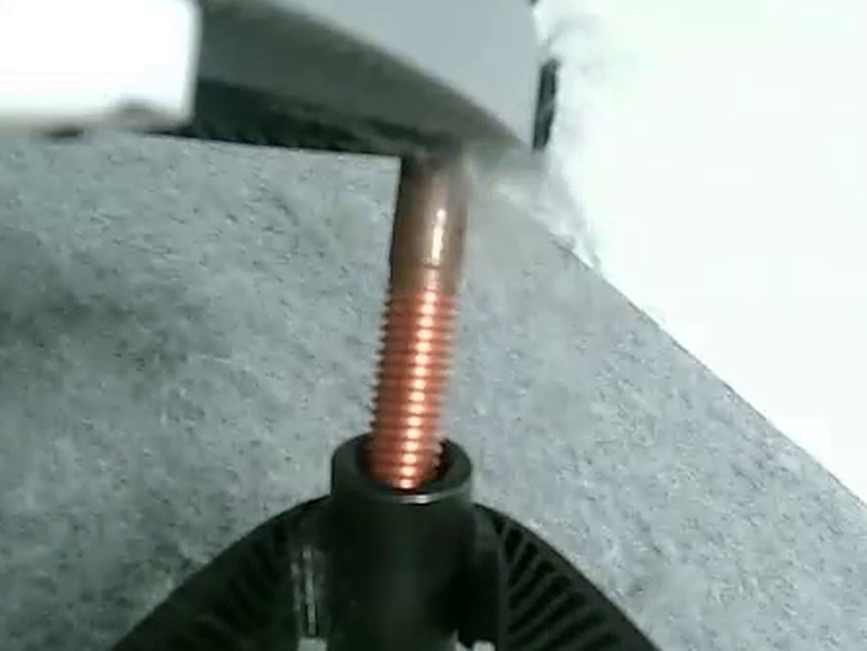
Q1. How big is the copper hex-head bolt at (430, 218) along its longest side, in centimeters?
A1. 4.0

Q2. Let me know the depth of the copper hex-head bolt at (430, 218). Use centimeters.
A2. 10.7

